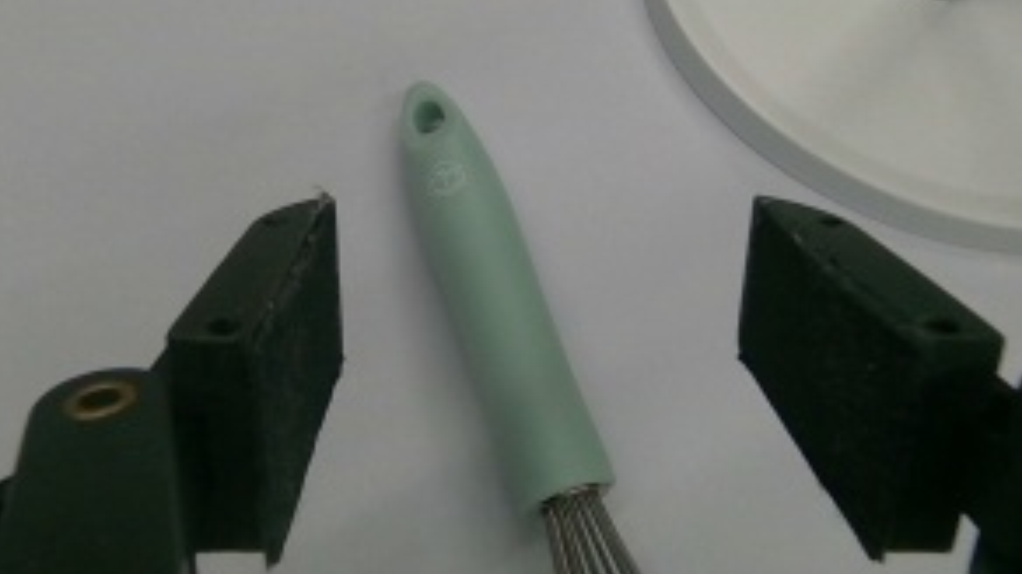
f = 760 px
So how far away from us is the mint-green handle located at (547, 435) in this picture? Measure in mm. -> Somewhere near 161 mm.
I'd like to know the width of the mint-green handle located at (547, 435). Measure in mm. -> Just about 22 mm.
